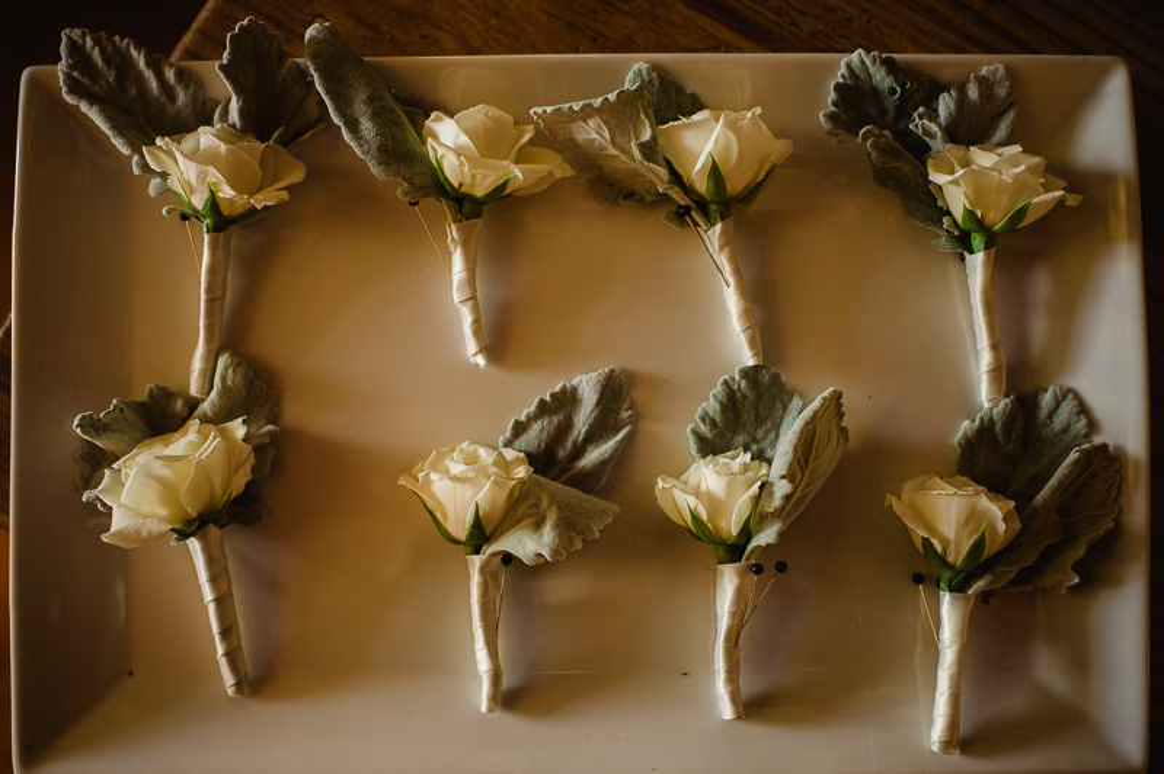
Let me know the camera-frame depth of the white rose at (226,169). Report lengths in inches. 12 in.
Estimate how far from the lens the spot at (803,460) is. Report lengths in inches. 12 in.
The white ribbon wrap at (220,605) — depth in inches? 12 in.
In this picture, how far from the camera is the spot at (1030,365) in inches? 13 in.
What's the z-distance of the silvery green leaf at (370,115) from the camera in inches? 12 in.
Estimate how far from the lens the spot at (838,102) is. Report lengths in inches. 13 in.
